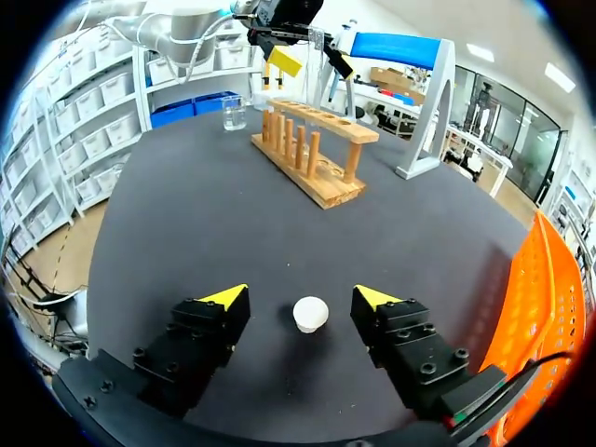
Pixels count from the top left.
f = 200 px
What depth would a depth sensor at the camera report for the spot at pixel 266,282?

153 millimetres

What distance is there between the spot at pixel 187,234 and the spot at pixel 242,177?

118 millimetres

Guess how far the spot at pixel 437,226 is from the lens.

212 millimetres

How far from the spot at pixel 437,226 is the spot at pixel 417,233?

41 millimetres

Is the spot at pixel 389,283 out past 300 millimetres from the camera?

No

Give me the direct distance from the spot at pixel 195,88 to the spot at pixel 389,283.

2474 millimetres

Compute the depth of the spot at pixel 187,234 in camera coordinates.

185 millimetres

